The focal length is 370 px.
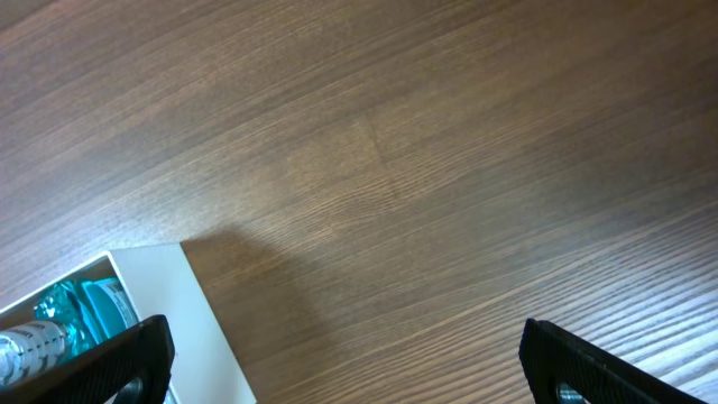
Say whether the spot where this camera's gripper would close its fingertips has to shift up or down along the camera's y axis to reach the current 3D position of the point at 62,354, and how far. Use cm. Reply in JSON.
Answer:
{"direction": "down", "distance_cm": 6.6}

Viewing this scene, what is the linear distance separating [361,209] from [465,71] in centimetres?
17.6

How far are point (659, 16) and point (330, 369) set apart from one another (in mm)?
480

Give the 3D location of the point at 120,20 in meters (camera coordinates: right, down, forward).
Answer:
(-0.268, -0.205, 0.410)

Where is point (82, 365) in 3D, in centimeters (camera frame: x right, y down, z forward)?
(-4.9, 2.9, 6.4)

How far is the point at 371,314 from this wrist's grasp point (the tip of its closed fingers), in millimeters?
283

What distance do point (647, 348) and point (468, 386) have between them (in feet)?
0.563

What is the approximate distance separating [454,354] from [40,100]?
0.534m

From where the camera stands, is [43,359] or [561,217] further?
[561,217]

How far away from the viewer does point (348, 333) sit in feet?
1.203

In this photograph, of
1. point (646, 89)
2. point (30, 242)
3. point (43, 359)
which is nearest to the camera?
point (43, 359)

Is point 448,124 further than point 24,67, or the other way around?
point 24,67

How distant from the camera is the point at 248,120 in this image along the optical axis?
389 mm

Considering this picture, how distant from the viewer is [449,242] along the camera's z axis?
363 millimetres

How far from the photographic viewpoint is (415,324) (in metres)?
0.361

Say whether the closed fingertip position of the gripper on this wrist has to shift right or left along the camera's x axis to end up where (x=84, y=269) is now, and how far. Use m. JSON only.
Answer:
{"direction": "left", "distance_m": 0.215}

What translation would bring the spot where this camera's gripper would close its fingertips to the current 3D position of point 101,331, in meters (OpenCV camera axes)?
(-0.183, 0.059, 0.165)

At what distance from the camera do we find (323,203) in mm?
376

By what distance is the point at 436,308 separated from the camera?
36.0 centimetres

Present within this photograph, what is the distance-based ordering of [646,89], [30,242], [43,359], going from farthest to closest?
[30,242] → [646,89] → [43,359]

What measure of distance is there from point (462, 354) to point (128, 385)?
33.7 centimetres

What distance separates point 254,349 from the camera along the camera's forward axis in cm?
37.5

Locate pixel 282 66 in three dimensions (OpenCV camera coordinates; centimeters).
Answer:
(-7.9, -14.3, 38.9)

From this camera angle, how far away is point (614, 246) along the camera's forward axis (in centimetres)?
34.8

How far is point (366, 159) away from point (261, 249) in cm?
14.3

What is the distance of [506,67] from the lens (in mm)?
367

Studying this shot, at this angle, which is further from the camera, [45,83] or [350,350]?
[45,83]
